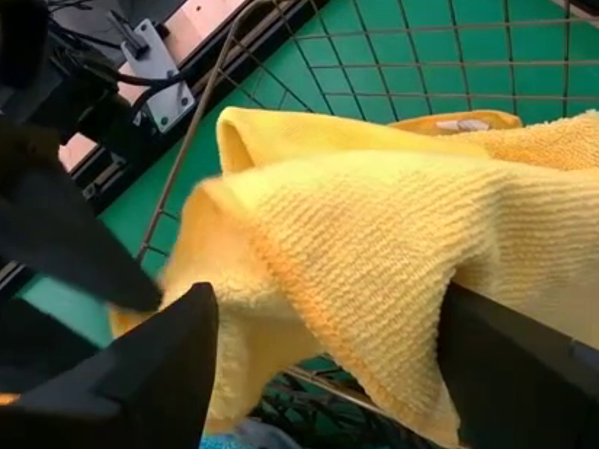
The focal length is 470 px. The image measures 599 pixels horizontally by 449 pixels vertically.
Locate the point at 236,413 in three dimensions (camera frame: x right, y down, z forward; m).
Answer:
(-0.017, 0.050, 0.122)

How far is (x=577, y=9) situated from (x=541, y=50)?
1.33 inches

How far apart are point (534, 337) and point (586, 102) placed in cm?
29.5

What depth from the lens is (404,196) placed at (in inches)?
3.91

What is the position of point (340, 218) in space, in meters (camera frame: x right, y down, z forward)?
(0.009, -0.001, 0.099)

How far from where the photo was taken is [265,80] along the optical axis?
0.466 meters

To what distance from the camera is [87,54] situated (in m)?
0.422

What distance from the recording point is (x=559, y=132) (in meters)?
0.263

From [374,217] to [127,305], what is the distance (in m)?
0.074

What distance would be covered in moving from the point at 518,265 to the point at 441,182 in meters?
0.031

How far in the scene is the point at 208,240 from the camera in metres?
0.114

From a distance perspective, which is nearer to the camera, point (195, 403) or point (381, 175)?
point (195, 403)

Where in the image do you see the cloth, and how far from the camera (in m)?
[455,240], 0.097 m

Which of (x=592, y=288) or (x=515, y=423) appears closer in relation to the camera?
(x=515, y=423)

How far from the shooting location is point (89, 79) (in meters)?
0.414

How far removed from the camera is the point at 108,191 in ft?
1.674

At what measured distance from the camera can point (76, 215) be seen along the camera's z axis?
0.140 m

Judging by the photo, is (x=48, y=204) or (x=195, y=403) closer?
(x=195, y=403)
